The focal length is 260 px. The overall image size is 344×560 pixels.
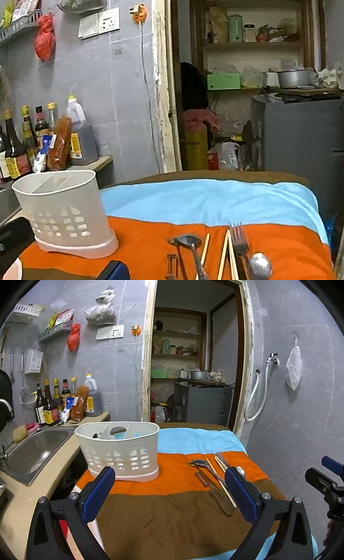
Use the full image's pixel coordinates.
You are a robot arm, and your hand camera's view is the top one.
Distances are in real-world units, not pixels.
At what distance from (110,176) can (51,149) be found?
10.60 inches

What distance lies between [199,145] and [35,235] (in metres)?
1.45

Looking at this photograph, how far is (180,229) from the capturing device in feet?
1.42

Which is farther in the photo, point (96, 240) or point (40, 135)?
point (40, 135)

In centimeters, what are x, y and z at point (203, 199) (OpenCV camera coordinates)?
(6.2, 11.9, 50.6)

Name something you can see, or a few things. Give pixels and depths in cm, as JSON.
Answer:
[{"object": "white slotted caddy", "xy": [66, 216], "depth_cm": 36.1}]

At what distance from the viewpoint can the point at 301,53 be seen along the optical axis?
71.50 inches

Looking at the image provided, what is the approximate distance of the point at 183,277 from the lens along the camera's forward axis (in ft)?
1.02

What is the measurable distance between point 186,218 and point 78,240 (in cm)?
20.1

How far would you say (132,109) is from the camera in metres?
0.93

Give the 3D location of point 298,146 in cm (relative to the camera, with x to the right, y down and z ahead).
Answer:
(60.6, 1.7, 114.2)

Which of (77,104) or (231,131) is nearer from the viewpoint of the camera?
(77,104)

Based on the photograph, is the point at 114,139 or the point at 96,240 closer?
the point at 96,240

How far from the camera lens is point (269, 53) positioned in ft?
6.51

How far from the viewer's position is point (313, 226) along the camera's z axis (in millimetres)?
392

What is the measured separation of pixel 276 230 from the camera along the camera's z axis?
384 millimetres

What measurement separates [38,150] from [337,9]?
1785 millimetres

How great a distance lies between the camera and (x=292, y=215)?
1.374 feet
